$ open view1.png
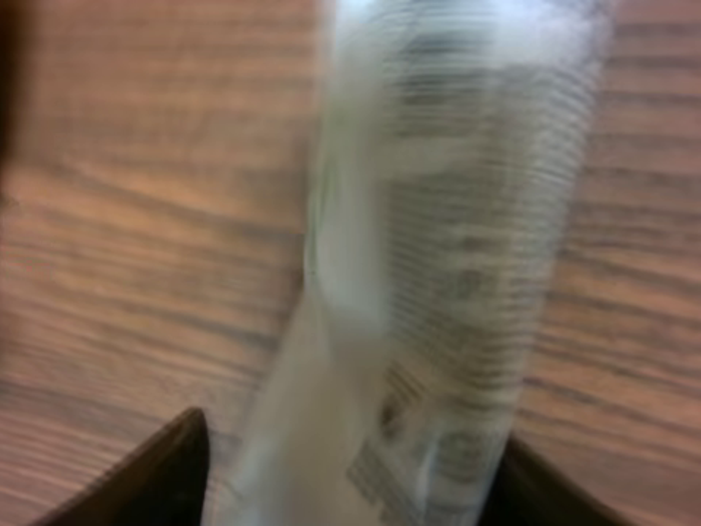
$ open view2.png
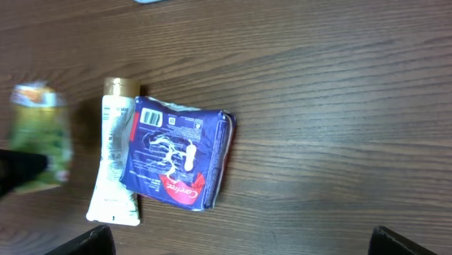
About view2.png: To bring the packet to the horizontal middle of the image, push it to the right.
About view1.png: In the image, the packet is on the right.
